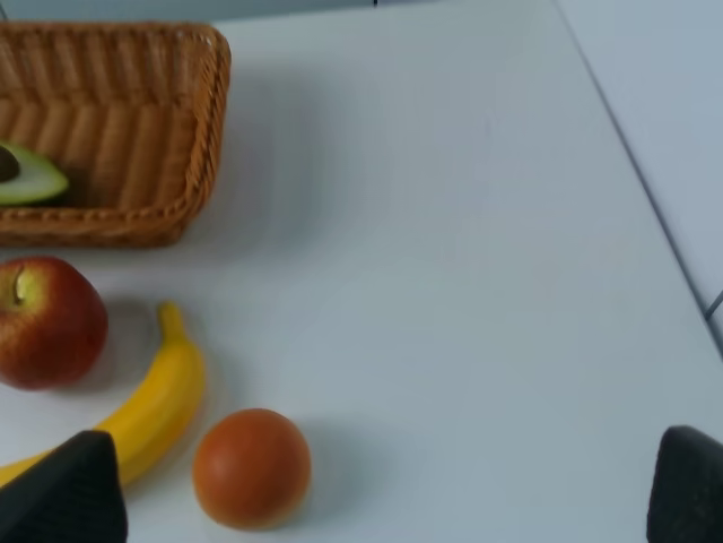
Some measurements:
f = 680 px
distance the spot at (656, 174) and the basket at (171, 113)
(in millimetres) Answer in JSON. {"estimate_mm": 380}
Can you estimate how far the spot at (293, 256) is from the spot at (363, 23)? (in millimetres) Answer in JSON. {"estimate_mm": 257}
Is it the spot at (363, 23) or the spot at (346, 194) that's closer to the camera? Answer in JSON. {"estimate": "spot at (346, 194)"}
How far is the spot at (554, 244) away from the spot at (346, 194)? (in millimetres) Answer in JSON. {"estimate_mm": 159}
